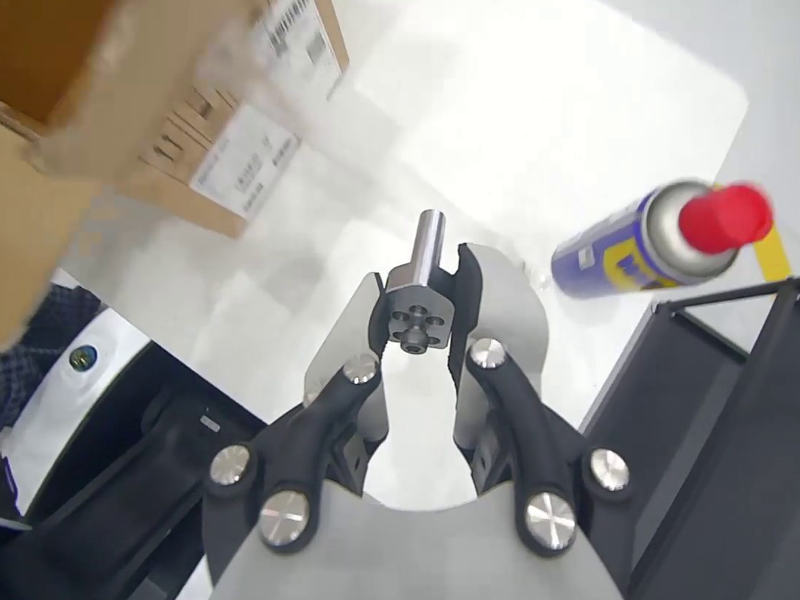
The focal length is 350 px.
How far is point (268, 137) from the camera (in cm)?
33.1
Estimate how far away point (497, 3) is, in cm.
40.8
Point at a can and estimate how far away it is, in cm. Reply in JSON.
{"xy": [687, 230], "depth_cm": 19.1}
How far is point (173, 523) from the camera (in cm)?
56.9
